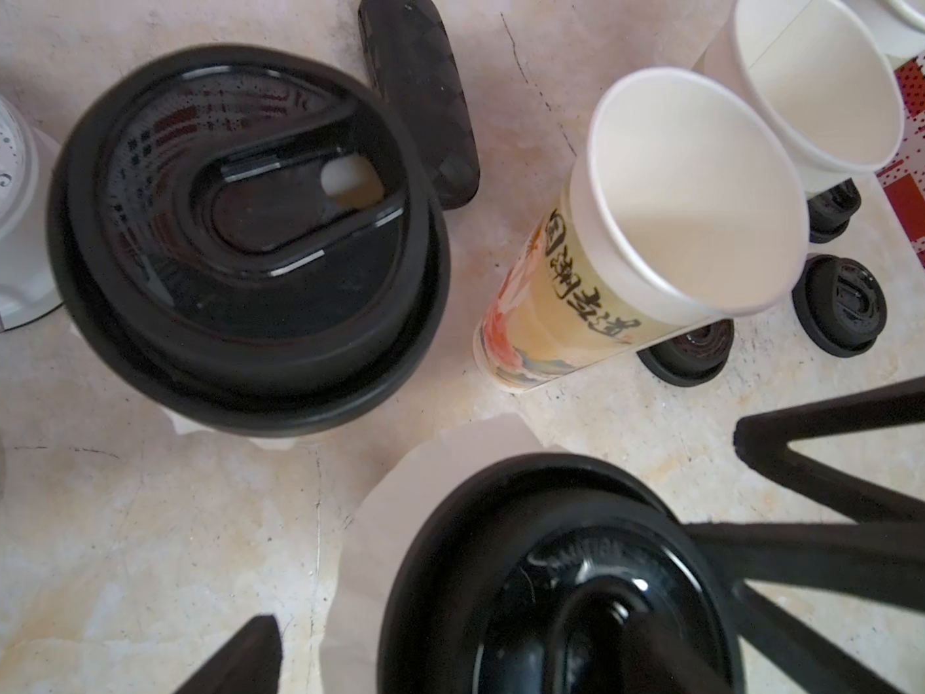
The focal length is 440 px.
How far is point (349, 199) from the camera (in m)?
0.10
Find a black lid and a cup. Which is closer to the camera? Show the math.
Black lid: pixel (840, 301), depth ≈ 37.7 cm
Cup: pixel (709, 186), depth ≈ 17.9 cm
Depths: 17.9 < 37.7
Closer to the camera: cup
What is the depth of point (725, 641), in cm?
9.7
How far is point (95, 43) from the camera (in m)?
0.28
